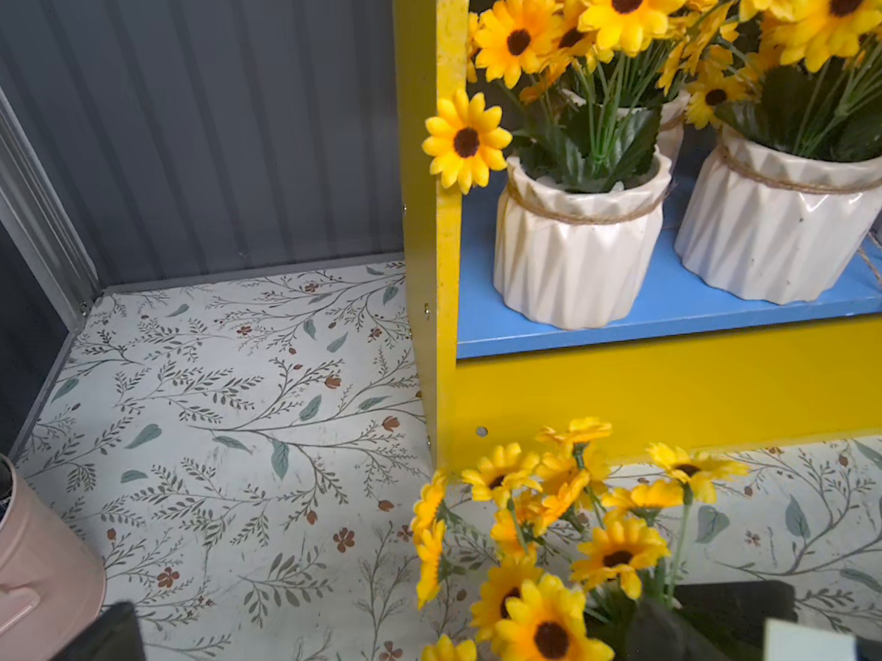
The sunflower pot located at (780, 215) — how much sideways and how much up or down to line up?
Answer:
Slide 21.4 cm to the right and 2.4 cm up.
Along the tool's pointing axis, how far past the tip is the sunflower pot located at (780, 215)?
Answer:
The sunflower pot located at (780, 215): 20.6 cm.
